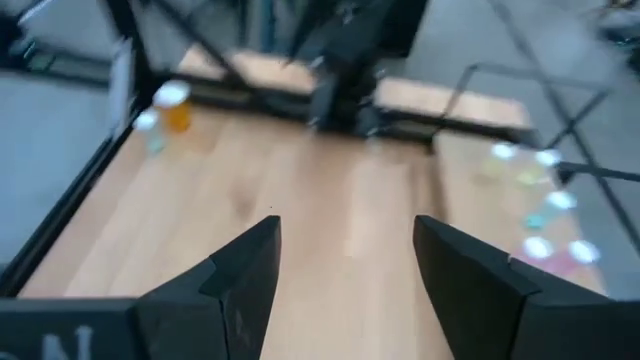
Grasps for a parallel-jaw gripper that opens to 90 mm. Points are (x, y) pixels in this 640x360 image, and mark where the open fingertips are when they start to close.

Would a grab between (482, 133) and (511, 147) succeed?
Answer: No

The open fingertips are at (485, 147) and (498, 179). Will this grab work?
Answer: Yes

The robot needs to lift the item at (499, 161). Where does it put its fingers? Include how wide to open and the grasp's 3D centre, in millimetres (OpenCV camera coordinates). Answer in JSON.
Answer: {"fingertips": [[480, 154], [509, 171]], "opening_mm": 48, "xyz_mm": [267, -22, 489]}

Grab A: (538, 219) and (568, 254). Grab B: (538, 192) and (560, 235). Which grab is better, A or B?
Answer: B

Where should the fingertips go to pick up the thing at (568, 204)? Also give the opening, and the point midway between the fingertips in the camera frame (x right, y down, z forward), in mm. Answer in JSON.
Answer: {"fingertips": [[533, 200], [564, 224]], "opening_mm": 47, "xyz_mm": [315, 48, 439]}

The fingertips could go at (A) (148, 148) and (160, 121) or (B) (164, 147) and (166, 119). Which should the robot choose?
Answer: A

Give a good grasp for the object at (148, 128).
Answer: [[136, 138], [167, 129]]

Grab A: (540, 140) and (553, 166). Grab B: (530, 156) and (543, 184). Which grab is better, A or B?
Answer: B

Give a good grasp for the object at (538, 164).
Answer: [[522, 160], [551, 179]]

